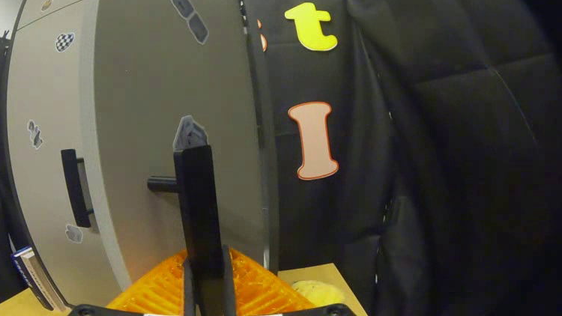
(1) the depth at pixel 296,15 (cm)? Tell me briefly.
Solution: From the lens, pixel 296,15 is about 91 cm away.
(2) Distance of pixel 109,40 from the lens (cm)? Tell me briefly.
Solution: The z-distance from the camera to pixel 109,40 is 8 cm.
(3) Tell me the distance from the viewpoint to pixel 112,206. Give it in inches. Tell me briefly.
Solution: The camera is separated from pixel 112,206 by 3 in.
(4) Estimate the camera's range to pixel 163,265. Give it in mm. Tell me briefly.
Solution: The camera is separated from pixel 163,265 by 103 mm.
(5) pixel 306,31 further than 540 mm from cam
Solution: Yes
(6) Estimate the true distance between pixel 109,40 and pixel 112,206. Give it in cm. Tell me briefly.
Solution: The real-world distance between pixel 109,40 and pixel 112,206 is approximately 10 cm.
